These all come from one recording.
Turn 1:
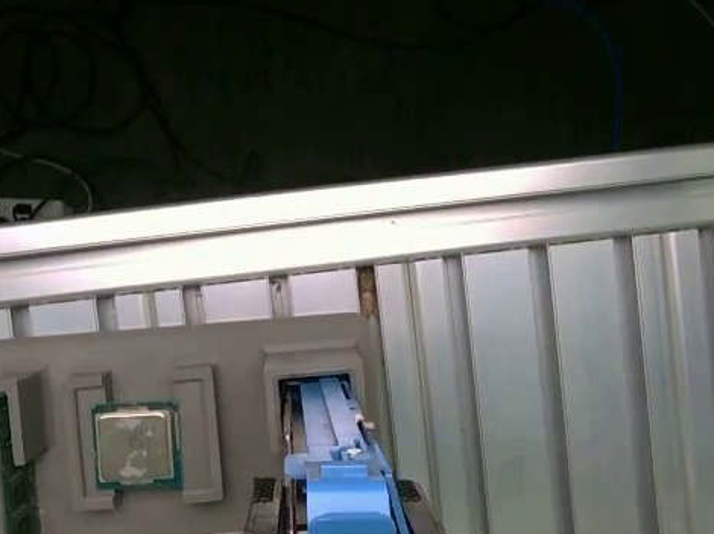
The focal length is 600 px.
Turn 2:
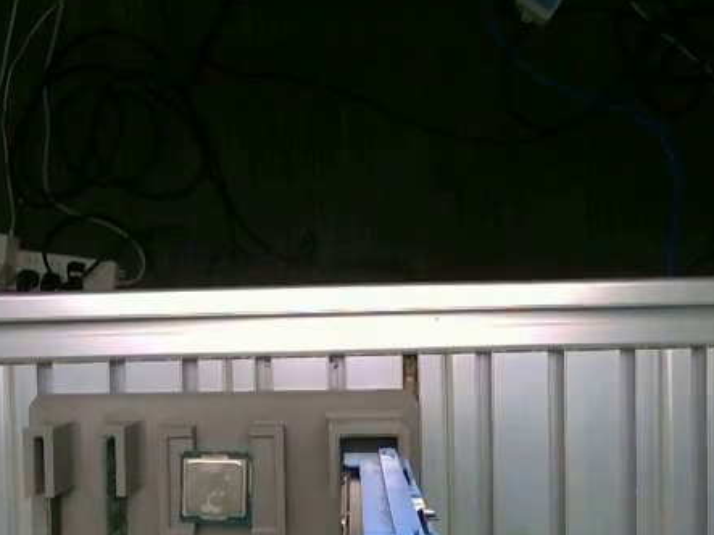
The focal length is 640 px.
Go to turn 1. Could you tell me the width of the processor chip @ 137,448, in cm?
roughly 4 centimeters
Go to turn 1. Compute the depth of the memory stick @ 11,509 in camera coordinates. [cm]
roughly 25 centimeters
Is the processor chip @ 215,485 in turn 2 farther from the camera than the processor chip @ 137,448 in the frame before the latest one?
yes
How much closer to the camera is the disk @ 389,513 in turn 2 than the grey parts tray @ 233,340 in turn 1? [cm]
9 centimeters
